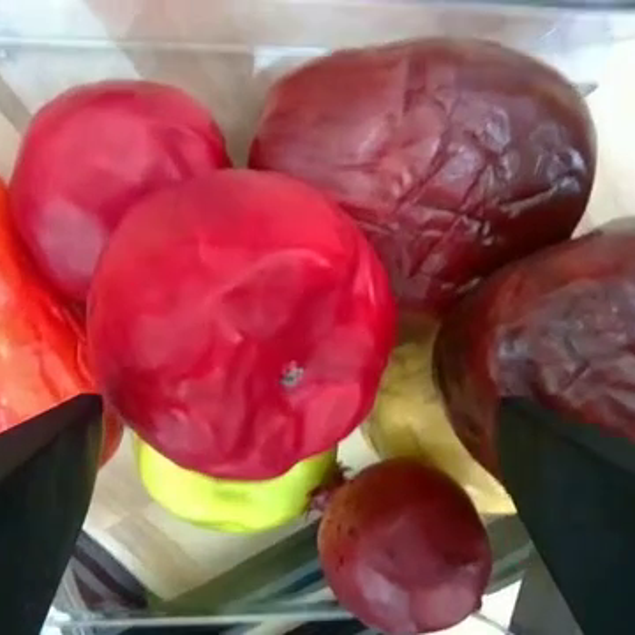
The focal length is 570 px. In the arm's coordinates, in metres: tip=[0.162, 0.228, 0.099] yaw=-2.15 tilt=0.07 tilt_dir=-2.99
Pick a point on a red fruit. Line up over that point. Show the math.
Red fruit: at (239, 318)
Spot straight below the gripper: (304, 416)
Offset right in the image ≈ -0.013 m
Offset up in the image ≈ 0.023 m
Image right, in the arm's axes = (cos(yaw), sin(yaw)) = (cos(-2.15), sin(-2.15)) = (-0.547, -0.837)
Image up, in the arm's axes = (-sin(yaw), cos(yaw)) = (0.837, -0.547)
Move = offset right · image right + offset up · image up = -0.013 · (-0.547, -0.837) + 0.023 · (0.837, -0.547) = (0.026, -0.002) m
Goal = tip + move = (0.162, 0.228) + (0.026, -0.002) = (0.188, 0.226) m
Length of the move = √(0.026² + (-0.002)²) = 0.026 m
Lined up to begin with (within 0.02 m)? 0.026 ≥ 0.02, so no
